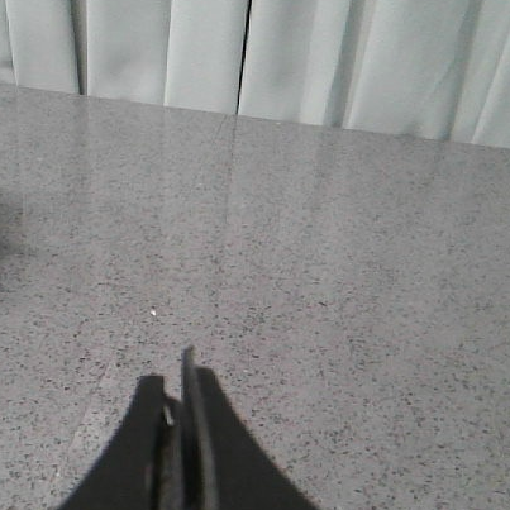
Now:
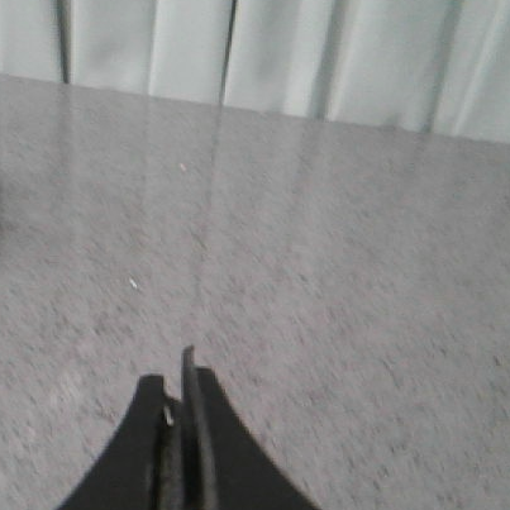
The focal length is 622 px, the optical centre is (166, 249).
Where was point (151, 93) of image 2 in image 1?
[166, 103]
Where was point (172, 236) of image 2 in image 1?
[191, 259]
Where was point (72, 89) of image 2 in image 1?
[88, 100]
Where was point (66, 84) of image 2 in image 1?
[82, 95]
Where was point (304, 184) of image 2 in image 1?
[322, 199]
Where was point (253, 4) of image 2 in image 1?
[269, 13]
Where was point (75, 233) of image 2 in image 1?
[95, 259]
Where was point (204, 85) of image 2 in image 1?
[219, 94]
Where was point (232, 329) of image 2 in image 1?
[252, 361]
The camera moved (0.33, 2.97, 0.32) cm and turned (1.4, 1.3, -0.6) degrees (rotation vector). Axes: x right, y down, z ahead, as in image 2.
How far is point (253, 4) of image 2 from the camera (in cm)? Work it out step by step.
In image 1: (269, 13)
Lens distortion: small
With the camera's turn undone = (269, 13) rotated by (-1.4, -1.3, 0.6) degrees = (256, 32)
Shift in y = 32 − 4 = 28 px
Pixels from centre = 32 − 249 = -217 px
Depth = (focal length × move down − pixels from centre × move ahead) ÷ shift = (622 × 2.97 − (-217) × 0.32) ÷ 28 = (1847.34 − (-69.44)) ÷ 28 = 1916.78 ÷ 28 = 68.5 cm
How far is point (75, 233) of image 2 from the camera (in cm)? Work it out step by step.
In image 1: (95, 259)
Lens distortion: small
With the camera's turn undone = (95, 259) rotated by (-1.4, -1.3, 0.6) degrees = (80, 273)
Shift in y = 273 − 233 = 40 px
Pixels from centre = 273 − 249 = 24 px
Depth = (focal length × move down − pixels from centre × move ahead) ÷ shift = (622 × 2.97 − 24 × 0.32) ÷ 40 = (1847.34 − 7.68) ÷ 40 = 1839.66 ÷ 40 = 46.0 cm
